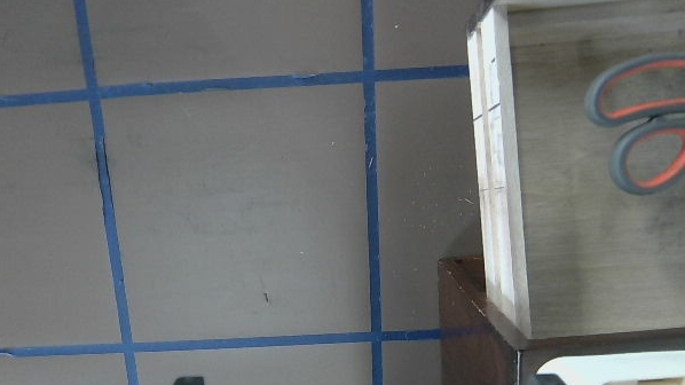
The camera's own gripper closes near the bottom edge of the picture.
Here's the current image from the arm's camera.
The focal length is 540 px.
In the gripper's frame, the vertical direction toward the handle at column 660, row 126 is up.
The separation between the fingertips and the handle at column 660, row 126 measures 30.8 cm.
